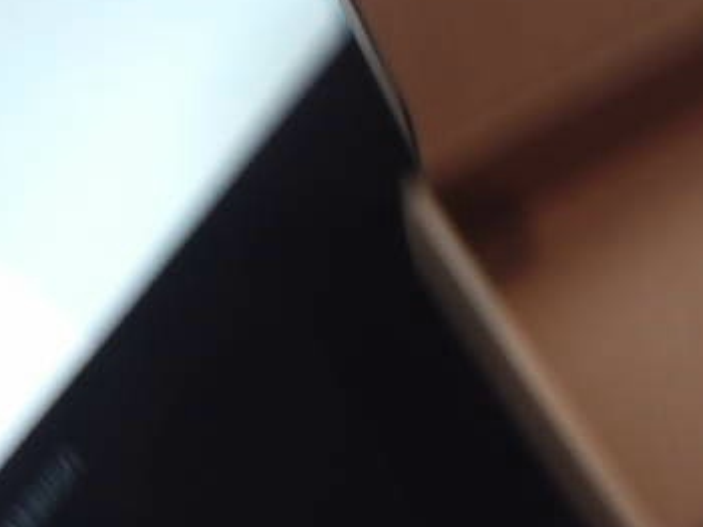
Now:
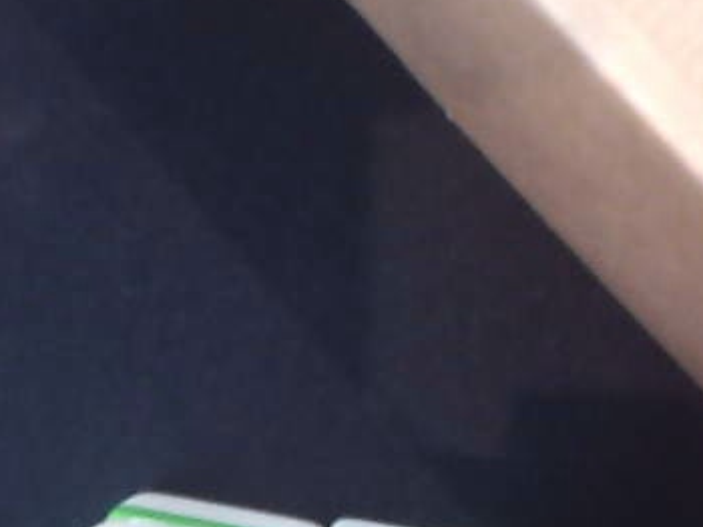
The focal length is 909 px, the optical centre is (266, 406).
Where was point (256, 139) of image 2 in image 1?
[422, 427]
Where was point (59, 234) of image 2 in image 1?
[305, 451]
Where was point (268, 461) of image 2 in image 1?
out of view
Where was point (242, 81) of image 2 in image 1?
[421, 396]
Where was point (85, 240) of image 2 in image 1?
[318, 457]
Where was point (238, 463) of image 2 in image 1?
out of view
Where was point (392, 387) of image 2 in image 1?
out of view
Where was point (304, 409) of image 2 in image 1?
out of view
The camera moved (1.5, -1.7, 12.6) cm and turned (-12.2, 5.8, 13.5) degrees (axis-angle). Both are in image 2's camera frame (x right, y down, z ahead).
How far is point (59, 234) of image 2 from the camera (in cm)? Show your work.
In image 1: (305, 451)
Lens distortion: small
Without the rotation = (305, 451) rotated by (12.2, -5.8, -13.5) degrees = (200, 258)
Disparity in x = 200 − 59 = 141 px
Pixels from centre = 200 − 266 = -66 px
Depth = (focal length × move right − pixels from centre × move ahead) / disparity = (909 × 1.5 − (-66) × 12.6) / 141 = (1363.5 − (-831.6)) / 141 = 2195.1 / 141 = 15.6 cm
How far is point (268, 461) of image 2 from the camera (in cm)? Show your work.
In image 1: out of view, so can't triangulate
Depth by eye ≈ 15.4 cm
